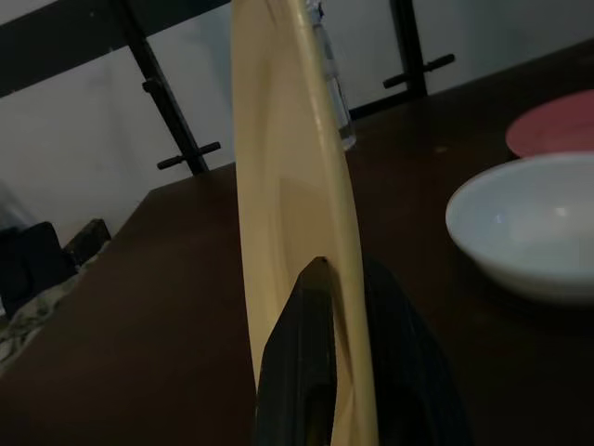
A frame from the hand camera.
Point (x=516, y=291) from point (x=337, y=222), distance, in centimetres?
It comes to 23.0 cm.
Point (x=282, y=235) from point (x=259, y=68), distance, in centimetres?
It comes to 7.4 cm.
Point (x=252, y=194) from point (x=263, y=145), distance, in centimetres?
It comes to 3.6 cm.
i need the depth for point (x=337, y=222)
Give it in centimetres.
That's 7.2 cm.
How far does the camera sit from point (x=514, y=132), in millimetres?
Somewhere near 424 mm.
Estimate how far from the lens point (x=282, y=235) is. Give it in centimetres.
About 17.7 cm from the camera.
